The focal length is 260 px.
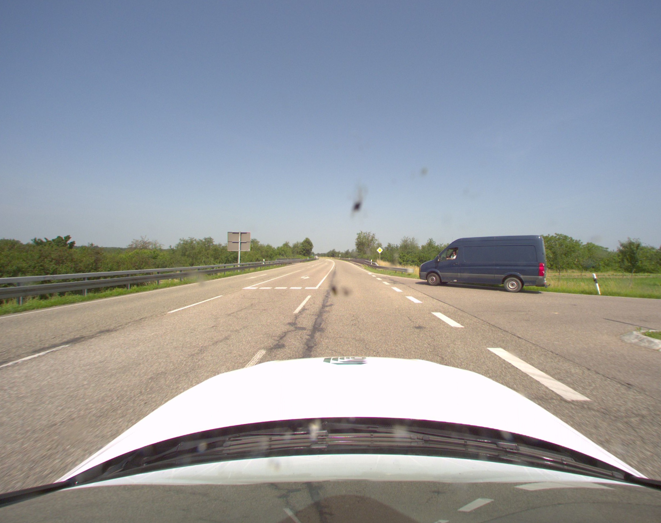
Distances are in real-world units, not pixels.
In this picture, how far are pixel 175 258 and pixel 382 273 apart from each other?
226 ft

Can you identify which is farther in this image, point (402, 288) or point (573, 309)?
point (402, 288)

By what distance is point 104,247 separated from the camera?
31.7 meters

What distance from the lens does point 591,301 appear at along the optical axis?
28.5ft

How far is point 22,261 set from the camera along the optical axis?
77.1ft

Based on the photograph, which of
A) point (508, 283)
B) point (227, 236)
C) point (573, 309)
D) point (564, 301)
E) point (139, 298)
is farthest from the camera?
point (227, 236)

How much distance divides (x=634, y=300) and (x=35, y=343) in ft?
54.4

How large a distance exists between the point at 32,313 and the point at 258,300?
18.6 feet

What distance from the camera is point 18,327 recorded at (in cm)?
577

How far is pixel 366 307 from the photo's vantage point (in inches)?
291

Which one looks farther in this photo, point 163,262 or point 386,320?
point 163,262

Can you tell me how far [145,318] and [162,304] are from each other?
6.68ft

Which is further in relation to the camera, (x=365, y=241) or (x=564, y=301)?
(x=365, y=241)

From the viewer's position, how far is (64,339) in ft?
16.1

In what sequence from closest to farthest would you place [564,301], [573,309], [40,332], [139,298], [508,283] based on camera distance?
[40,332], [573,309], [564,301], [139,298], [508,283]

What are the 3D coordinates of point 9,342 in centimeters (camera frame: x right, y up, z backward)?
(-558, -138, -484)

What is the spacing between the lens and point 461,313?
6.62 meters

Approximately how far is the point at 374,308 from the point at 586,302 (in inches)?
295

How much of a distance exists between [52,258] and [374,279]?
31734 mm

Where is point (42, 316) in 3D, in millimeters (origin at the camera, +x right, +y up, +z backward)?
(-7131, -1336, -6851)

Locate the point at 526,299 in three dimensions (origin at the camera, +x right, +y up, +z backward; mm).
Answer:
(6763, -1300, -8796)

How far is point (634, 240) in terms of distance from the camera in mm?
18920

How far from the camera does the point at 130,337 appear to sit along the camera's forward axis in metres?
4.97
